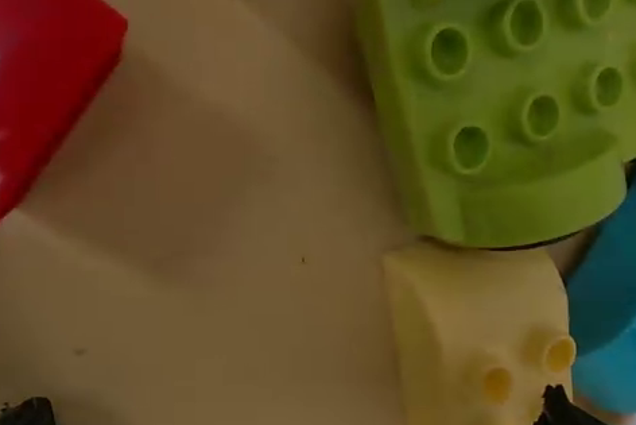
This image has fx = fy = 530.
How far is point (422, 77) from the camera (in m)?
0.087
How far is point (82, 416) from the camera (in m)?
0.099
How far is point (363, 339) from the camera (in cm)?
11.7
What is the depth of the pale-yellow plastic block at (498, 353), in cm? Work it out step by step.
Physical size ≈ 3.6 cm
Opposite edges: (400, 370), (573, 342)
Size in pixels = √((573 - 400)² + (370 - 342)²) = 175 px
Depth = focal length · physical size / size in pixels = 530 · 3.6 / 175 = 10.9 cm
